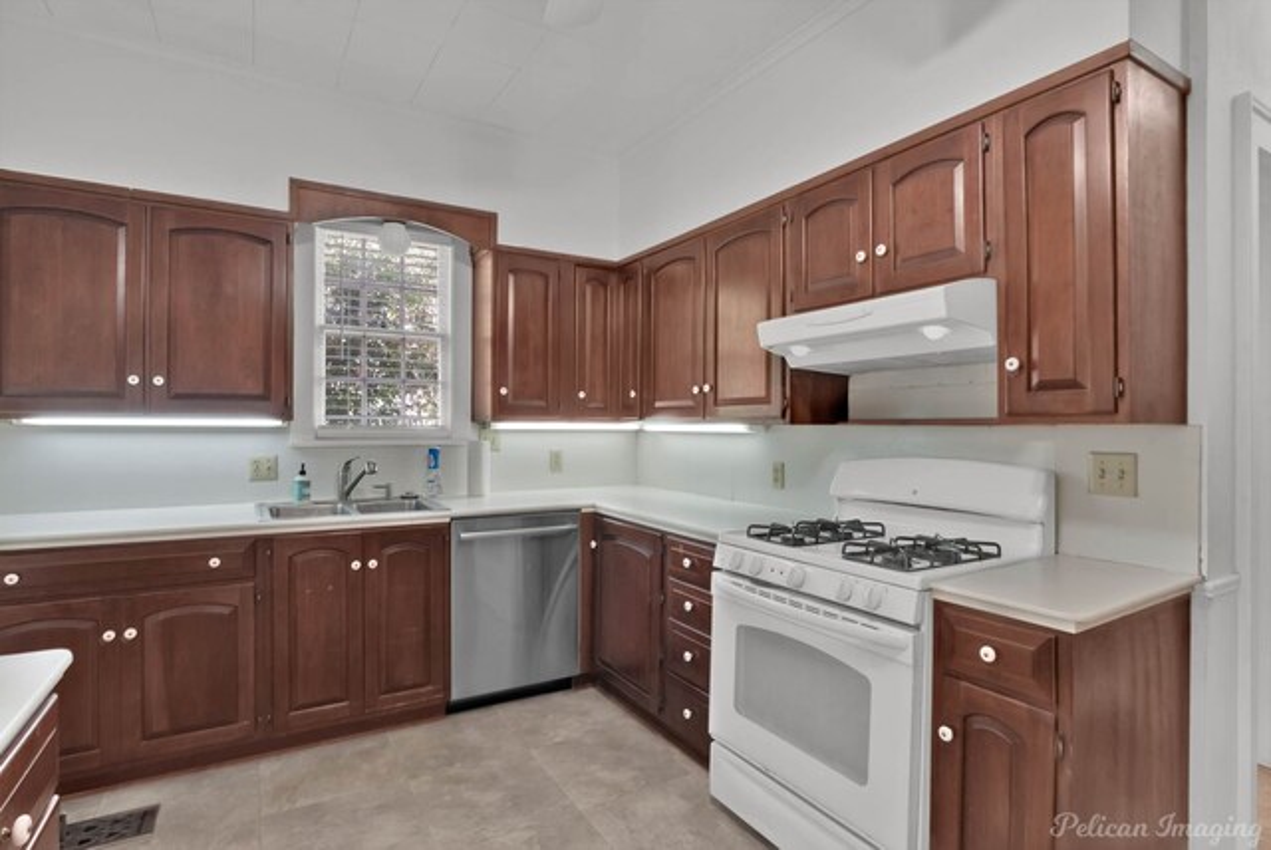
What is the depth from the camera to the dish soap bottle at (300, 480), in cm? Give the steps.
Edges: (302, 462), (301, 502)
Actual size across the view ≈ 18.4 cm
Size in the image = sqrt((302 - 301)^2 + (502 - 462)^2) = 40 px
Focal length ≈ 670 px
Distance from the camera = focal length * actual size / size in the image = 670 * 18.4 / 40 = 308.2 cm
